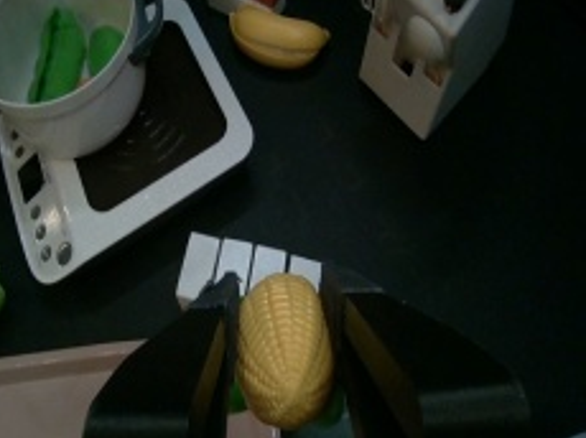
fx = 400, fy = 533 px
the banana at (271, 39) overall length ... 3.1 inches
